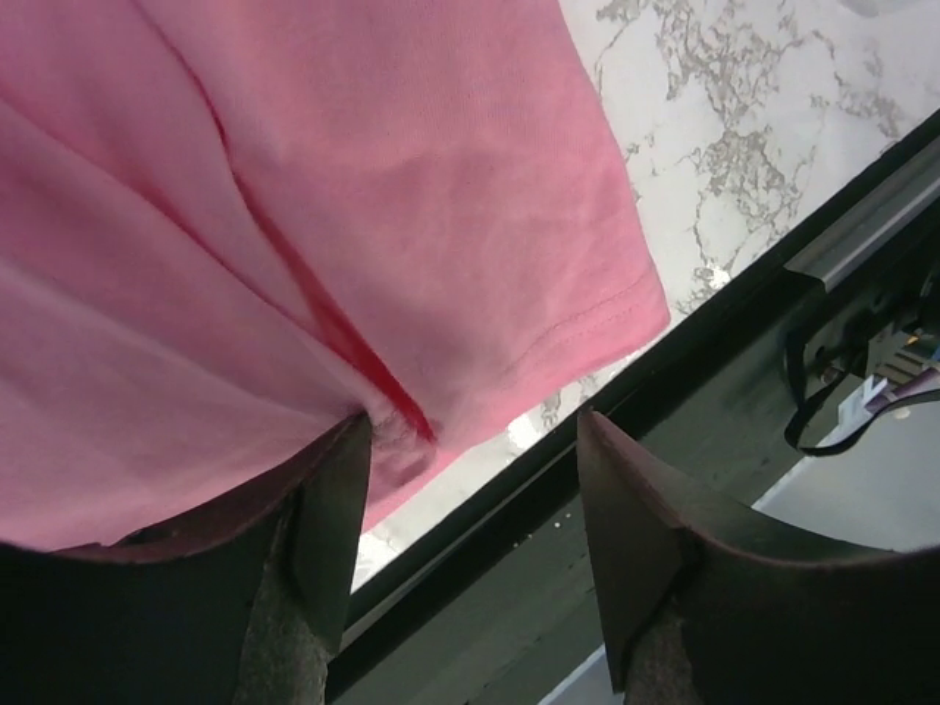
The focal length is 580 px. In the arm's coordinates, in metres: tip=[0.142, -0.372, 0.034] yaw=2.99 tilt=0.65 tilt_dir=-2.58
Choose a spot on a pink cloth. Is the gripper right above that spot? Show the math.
Pink cloth: at (288, 216)
Where the gripper would land: (449, 405)
Offset right in the image ≈ -0.035 m
Offset up in the image ≈ 0.055 m
Image right, in the arm's axes = (cos(yaw), sin(yaw)) = (cos(2.99), sin(2.99)) = (-0.989, 0.151)
Image up, in the arm's axes = (-sin(yaw), cos(yaw)) = (-0.151, -0.989)
Move = offset right · image right + offset up · image up = -0.035 · (-0.989, 0.151) + 0.055 · (-0.151, -0.989) = (0.026, -0.060) m
Target = tip + move = (0.142, -0.372) + (0.026, -0.060) = (0.168, -0.432) m
Distance to move = √(0.026² + (-0.060)²) = 0.065 m
Lined up (within 0.02 m)? 0.065 ≥ 0.02, so no
